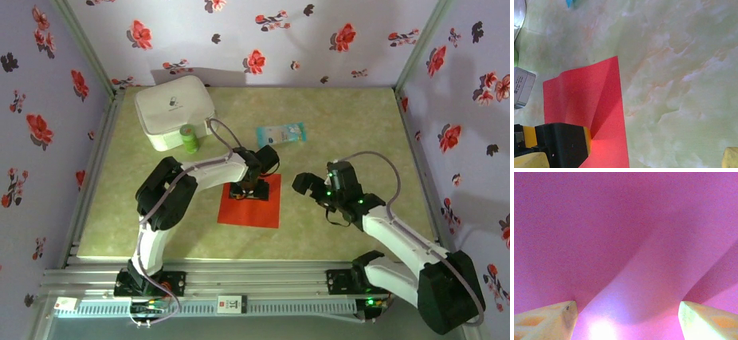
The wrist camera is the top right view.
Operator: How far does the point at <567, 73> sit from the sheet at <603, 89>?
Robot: 87 millimetres
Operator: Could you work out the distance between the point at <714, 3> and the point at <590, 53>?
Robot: 163 millimetres
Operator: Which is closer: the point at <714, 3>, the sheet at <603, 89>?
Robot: The point at <714, 3>
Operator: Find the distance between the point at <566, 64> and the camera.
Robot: 286 millimetres
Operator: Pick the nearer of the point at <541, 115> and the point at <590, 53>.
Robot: The point at <590, 53>
